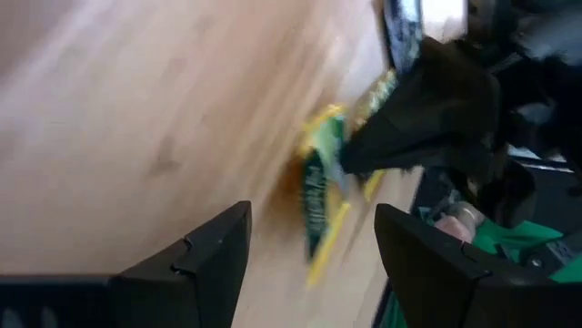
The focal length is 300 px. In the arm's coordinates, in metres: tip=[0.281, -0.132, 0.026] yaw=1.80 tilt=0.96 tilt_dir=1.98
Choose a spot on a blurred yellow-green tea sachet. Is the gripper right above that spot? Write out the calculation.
Blurred yellow-green tea sachet: pixel (317, 186)
Spot straight below the gripper: (265, 204)
Offset right in the picture ≈ 0.035 m
Offset up in the picture ≈ 0.000 m
Picture right, in the arm's axes = (cos(yaw), sin(yaw)) = (cos(1.80), sin(1.80)) = (-0.227, 0.974)
Picture up, in the arm's axes = (-sin(yaw), cos(yaw)) = (-0.974, -0.227)
Move = offset right × picture right + offset up × picture up = 0.035 × (-0.227, 0.974) + 0.000 × (-0.974, -0.227) = (-0.008, 0.034) m
Target = tip + move = (0.281, -0.132) + (-0.008, 0.034) = (0.273, -0.098) m
Length of the move = √((-0.008)² + 0.034²) = 0.035 m
Lined up (within 0.02 m)? 0.035 ≥ 0.02, so no
